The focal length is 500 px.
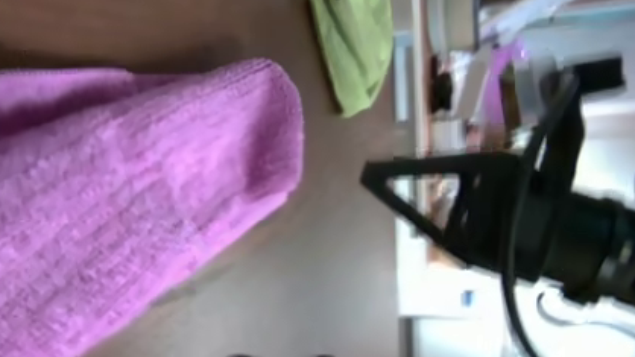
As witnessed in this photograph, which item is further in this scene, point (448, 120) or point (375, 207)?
point (448, 120)

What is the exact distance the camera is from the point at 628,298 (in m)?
0.272

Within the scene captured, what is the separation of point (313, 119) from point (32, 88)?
0.332 m

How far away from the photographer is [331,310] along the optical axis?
1.771 ft

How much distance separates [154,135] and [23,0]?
6.9cm

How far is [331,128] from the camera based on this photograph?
21.35 inches

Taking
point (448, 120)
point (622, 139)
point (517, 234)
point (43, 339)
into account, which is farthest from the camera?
point (622, 139)

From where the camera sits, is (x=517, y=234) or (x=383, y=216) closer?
(x=517, y=234)

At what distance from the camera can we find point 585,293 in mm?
278

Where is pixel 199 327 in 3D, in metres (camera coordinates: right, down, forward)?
(-0.072, 0.091, 0.291)

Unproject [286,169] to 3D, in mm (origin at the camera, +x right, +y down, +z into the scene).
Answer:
(-21, -6, 315)

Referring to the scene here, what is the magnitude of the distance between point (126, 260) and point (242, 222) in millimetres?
124

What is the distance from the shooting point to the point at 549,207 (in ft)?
0.876

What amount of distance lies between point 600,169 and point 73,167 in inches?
125.61

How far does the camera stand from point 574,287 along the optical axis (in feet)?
0.911

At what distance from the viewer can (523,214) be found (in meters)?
0.263

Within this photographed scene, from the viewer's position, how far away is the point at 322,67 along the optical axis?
510mm

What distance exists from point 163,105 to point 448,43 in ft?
3.617

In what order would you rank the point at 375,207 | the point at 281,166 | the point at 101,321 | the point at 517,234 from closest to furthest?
the point at 101,321
the point at 517,234
the point at 281,166
the point at 375,207

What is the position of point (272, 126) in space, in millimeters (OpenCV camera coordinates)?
(-29, -32, 309)

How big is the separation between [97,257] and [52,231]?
0.066 feet

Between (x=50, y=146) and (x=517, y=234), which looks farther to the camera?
(x=517, y=234)

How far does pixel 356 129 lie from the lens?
63.2 cm
